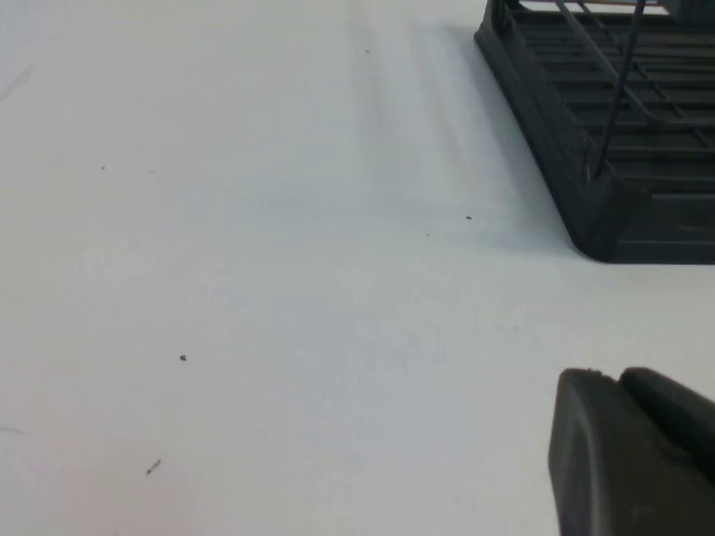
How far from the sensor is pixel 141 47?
54.7 cm

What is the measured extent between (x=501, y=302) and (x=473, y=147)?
0.15 metres

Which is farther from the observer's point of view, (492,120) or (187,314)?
(492,120)

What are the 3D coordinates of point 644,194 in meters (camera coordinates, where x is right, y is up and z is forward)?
(0.142, 0.040, 0.330)

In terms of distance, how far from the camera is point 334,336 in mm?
307

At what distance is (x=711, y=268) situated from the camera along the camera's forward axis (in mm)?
344

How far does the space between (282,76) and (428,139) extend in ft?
0.44

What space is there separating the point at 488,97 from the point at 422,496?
32.8cm

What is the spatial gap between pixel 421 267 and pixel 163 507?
0.17m

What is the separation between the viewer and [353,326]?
1.023 ft

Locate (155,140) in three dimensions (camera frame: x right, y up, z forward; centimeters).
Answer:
(-12.5, 8.8, 43.6)

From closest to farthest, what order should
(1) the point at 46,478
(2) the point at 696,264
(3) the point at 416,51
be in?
(1) the point at 46,478
(2) the point at 696,264
(3) the point at 416,51

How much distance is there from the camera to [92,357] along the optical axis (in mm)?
297

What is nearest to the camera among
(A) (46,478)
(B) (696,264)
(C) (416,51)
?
(A) (46,478)

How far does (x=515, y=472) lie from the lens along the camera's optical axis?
0.25m

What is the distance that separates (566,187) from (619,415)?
0.996 ft

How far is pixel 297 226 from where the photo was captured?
14.56 inches

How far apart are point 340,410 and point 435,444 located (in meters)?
0.04

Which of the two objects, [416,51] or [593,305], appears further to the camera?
[416,51]

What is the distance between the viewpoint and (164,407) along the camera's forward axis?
277 millimetres

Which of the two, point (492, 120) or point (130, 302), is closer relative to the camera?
point (130, 302)

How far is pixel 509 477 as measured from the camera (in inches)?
9.88

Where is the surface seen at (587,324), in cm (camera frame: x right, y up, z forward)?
(10.9, -2.2, 31.2)
